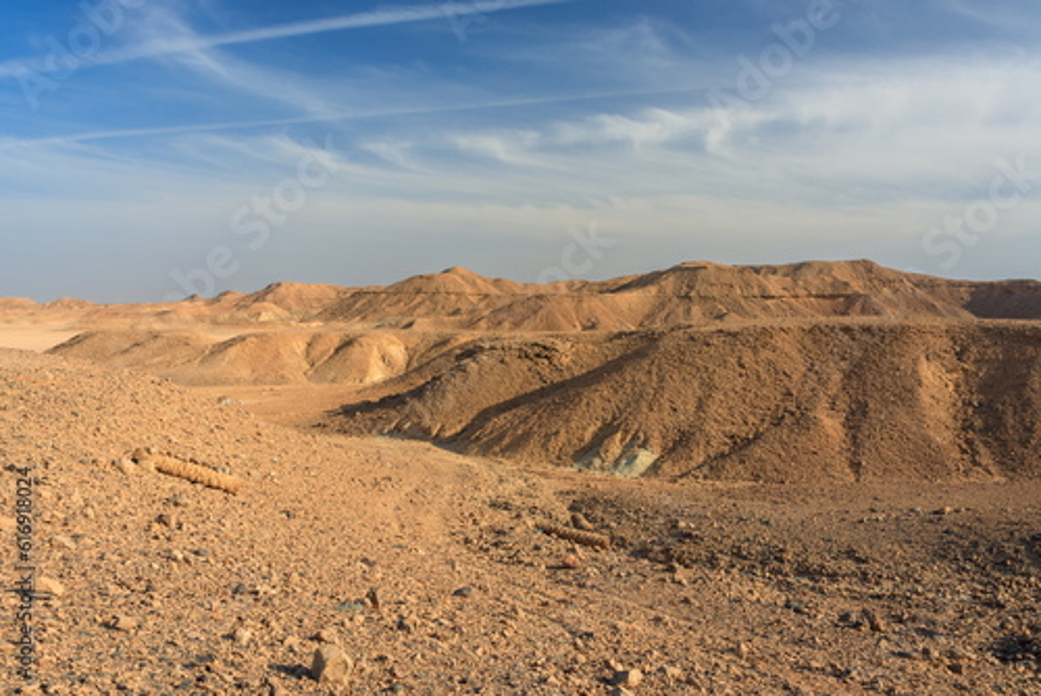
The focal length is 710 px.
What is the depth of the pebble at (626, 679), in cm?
557.0
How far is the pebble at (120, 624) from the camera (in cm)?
512.5
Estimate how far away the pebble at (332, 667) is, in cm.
498.6
